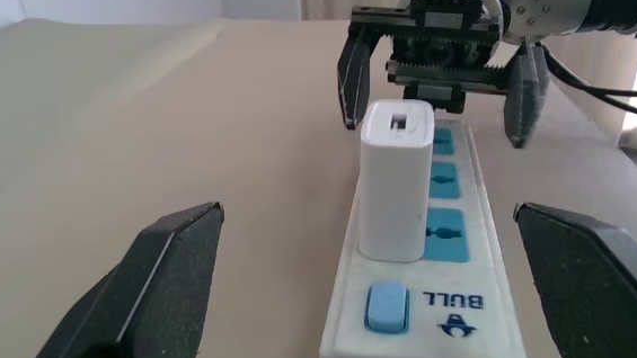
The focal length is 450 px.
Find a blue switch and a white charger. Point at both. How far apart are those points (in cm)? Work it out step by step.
Blue switch: pixel (388, 297), depth: about 14.2 cm
White charger: pixel (398, 127), depth: about 15.4 cm
Offset in the image plane: about 5.6 cm
Depth offset = 15.4 - 14.2 = 1.2 cm
Distance = sqrt(offset in the image plane^2 + depth offset^2) = sqrt(5.6^2 + 1.2^2) = 5.7 cm
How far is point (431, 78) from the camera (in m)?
0.24
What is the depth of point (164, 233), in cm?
7.5
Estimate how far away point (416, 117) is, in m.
0.16
